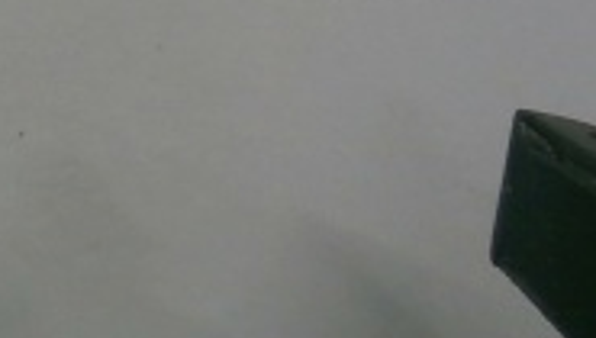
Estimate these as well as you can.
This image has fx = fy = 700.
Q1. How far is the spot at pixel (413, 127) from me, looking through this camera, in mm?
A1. That's 147 millimeters.

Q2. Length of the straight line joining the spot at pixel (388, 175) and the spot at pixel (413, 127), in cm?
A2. Roughly 1.3 centimeters in a straight line.

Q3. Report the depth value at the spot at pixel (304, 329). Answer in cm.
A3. 12.5 centimeters from the camera.

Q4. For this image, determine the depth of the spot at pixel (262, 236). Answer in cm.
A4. Approximately 12.9 centimeters.

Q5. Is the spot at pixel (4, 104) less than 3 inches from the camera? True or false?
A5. False.

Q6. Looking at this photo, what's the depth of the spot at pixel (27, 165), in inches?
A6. The spot at pixel (27, 165) sits about 4.8 inches away.

